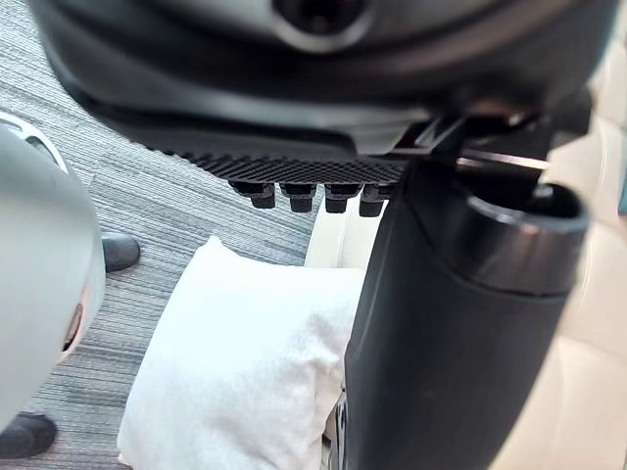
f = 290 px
How far is the white cushion seen at <246, 372> from the spot at pixel <331, 327>?
Answer: around 10.7 centimeters
The white cushion seen at <246, 372> is how far from the camera?
Answer: around 31.3 centimeters
What depth would a depth sensor at the camera report for the spot at pixel <555, 111>?
Answer: around 4.8 centimeters
Length of the straight line joining the spot at pixel <361, 403> and the spot at pixel <191, 414>?
Answer: around 33.6 centimeters
